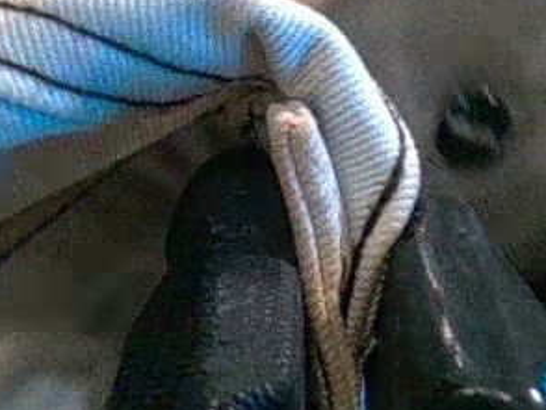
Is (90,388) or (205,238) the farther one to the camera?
(90,388)

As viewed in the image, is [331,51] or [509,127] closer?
[331,51]

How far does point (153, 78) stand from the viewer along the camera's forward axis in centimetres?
8.0

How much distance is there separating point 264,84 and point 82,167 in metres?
0.02

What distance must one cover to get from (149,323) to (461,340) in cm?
2.6

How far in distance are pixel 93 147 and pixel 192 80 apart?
0.01 m

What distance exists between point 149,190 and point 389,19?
2.757 feet

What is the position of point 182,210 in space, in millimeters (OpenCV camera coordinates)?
(-9, 0, 73)

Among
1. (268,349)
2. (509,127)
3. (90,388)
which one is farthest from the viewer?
(509,127)

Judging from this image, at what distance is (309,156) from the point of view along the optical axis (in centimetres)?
7.3

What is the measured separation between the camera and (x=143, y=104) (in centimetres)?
8.2

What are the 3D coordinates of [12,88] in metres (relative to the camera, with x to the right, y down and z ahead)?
(-0.027, -0.012, 0.076)

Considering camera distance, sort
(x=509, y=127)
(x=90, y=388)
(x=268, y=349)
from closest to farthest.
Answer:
(x=268, y=349) → (x=90, y=388) → (x=509, y=127)

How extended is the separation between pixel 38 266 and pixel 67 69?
3.3cm

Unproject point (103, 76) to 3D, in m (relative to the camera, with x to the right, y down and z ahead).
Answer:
(-0.018, -0.014, 0.079)

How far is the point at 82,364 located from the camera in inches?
3.95

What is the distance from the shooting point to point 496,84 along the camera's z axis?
915 mm

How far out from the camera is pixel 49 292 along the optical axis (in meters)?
0.10

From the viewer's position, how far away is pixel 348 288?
0.07 meters

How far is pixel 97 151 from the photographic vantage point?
85 millimetres

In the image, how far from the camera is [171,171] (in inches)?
3.82

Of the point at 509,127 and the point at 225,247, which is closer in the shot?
the point at 225,247
